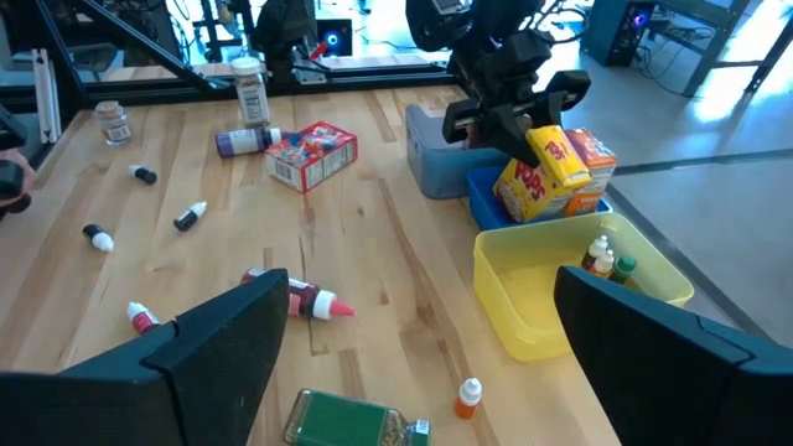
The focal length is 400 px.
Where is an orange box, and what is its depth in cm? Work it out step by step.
Pixel: (596, 155)
Opposite edges: (589, 211), (591, 133)
Apparent size = sqrt((591 - 589)^2 + (211 - 133)^2) = 78 px
Real size ≈ 8.9 cm
Distance = focal length * real size / apparent size = 400 * 8.9 / 78 = 45.6 cm
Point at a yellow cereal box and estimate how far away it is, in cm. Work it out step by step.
Pixel: (533, 191)
Opposite edges: (509, 211), (569, 143)
Apparent size = sqrt((569 - 509)^2 + (211 - 143)^2) = 91 px
Real size ≈ 10.4 cm
Distance = focal length * real size / apparent size = 400 * 10.4 / 91 = 45.7 cm
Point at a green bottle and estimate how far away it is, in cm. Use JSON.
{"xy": [626, 262], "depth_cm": 40.7}
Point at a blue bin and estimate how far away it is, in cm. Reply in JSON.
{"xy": [488, 211], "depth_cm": 46.5}
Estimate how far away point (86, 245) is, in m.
0.47
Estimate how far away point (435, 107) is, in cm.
77.0
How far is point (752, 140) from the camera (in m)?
2.45
